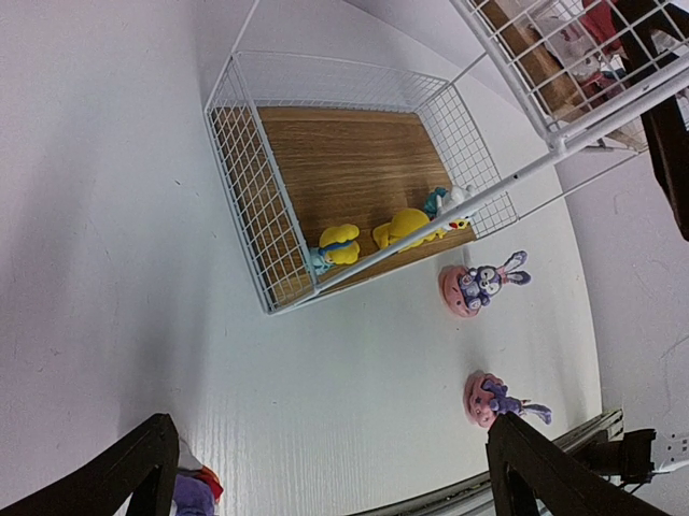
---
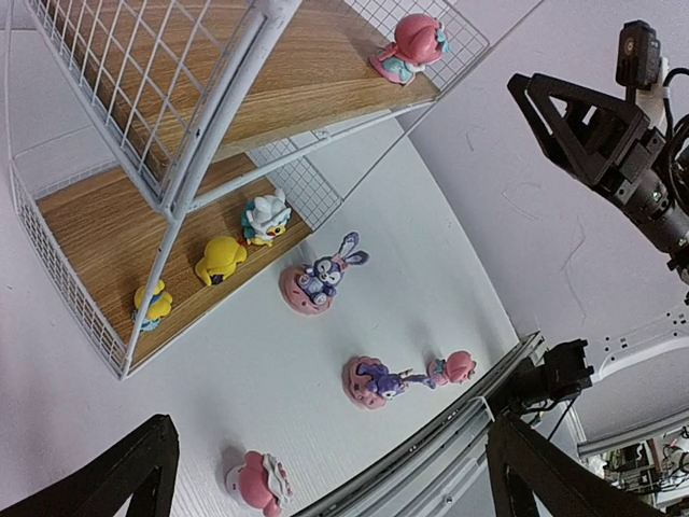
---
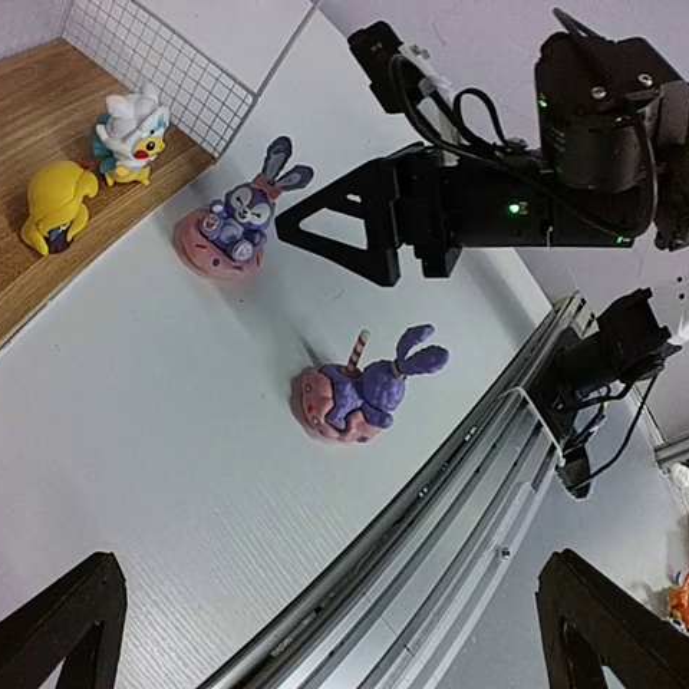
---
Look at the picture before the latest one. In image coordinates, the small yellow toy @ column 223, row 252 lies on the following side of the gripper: left.
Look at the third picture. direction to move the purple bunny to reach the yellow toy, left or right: left
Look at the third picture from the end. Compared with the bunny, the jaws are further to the left in the image.
